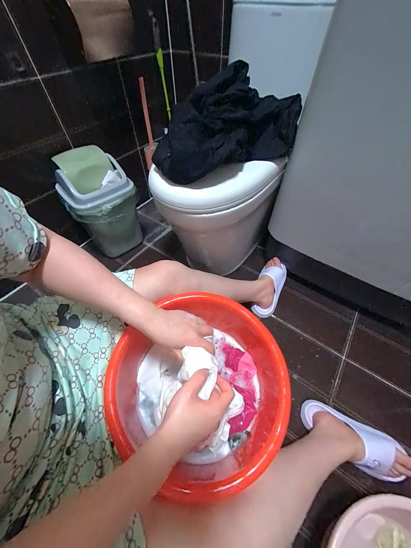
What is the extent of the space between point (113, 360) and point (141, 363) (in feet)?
0.361

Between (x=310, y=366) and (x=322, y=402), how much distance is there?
101mm

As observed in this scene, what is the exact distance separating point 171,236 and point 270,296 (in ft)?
1.908

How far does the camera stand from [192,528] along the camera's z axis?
0.282m

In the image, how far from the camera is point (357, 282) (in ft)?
2.420

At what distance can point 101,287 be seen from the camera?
34.2cm

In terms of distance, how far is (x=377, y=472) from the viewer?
1.704 feet

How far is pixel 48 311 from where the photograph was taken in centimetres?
43.5

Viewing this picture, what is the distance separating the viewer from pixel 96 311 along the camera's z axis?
44.6cm

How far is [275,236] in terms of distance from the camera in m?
0.800

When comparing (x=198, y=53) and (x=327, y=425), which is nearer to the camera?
(x=327, y=425)

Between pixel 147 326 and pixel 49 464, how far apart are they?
0.820 feet

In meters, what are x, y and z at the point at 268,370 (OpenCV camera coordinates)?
(0.165, 0.250, 0.544)

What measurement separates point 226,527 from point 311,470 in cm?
25.3

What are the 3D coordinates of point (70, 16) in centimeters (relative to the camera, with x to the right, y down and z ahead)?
(-38.8, -73.9, 59.9)

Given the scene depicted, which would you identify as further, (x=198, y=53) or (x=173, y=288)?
(x=198, y=53)

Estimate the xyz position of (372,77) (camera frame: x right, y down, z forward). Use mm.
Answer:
(360, -425, 452)

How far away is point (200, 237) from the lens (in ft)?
2.038

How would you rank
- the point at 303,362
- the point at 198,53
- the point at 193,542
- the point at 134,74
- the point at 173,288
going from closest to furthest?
the point at 193,542 → the point at 173,288 → the point at 303,362 → the point at 134,74 → the point at 198,53

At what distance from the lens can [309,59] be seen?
0.808 m

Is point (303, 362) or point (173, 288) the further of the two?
point (303, 362)

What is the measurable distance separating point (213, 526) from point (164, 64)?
60.99 inches

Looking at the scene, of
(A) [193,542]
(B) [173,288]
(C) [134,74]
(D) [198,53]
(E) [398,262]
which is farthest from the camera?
(D) [198,53]
